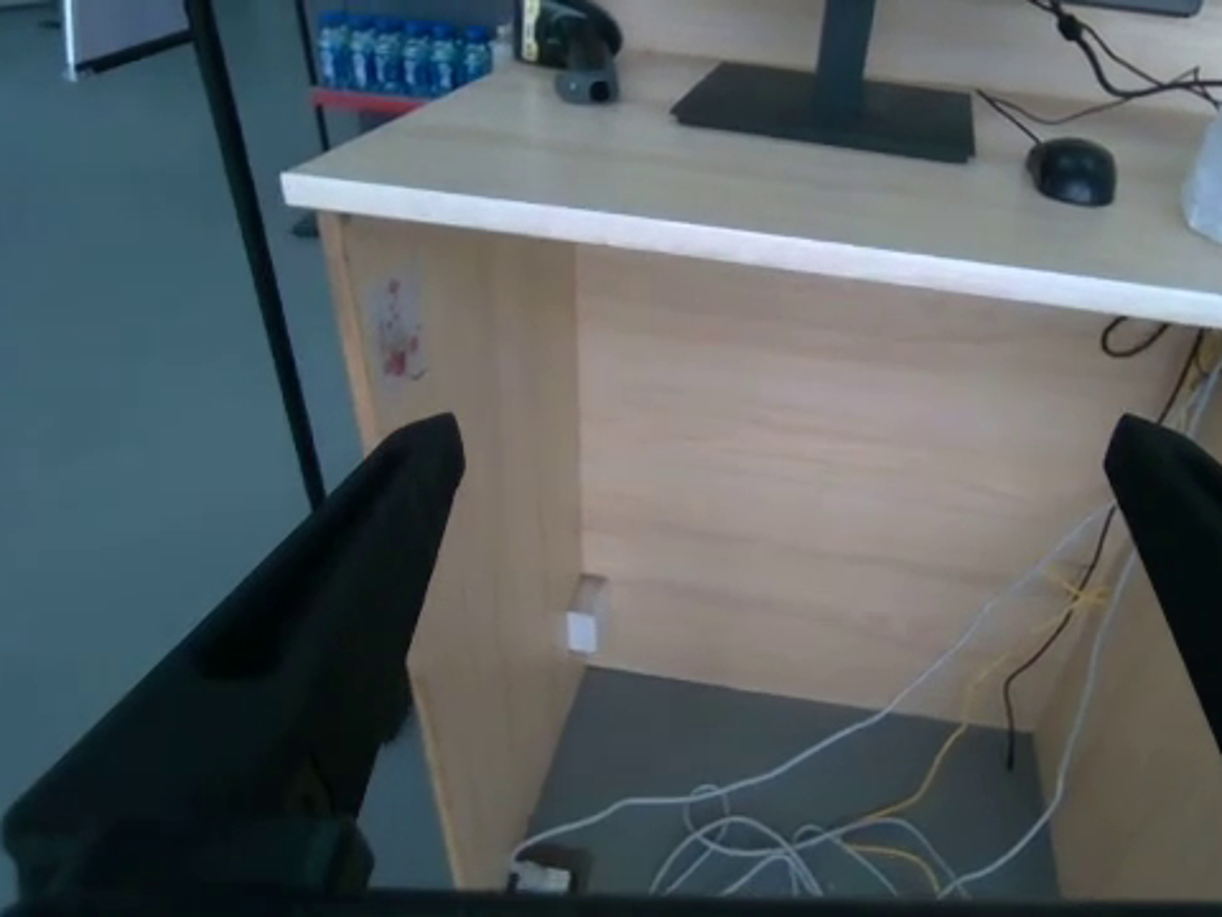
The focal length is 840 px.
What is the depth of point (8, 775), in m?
1.198
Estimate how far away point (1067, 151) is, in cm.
56.2
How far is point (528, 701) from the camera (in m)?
1.080
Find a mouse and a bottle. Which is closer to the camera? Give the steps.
Mouse: pixel (1067, 164), depth ≈ 55.7 cm
Bottle: pixel (444, 47), depth ≈ 157.8 cm
Comparison: 55.7 < 157.8
Closer to the camera: mouse
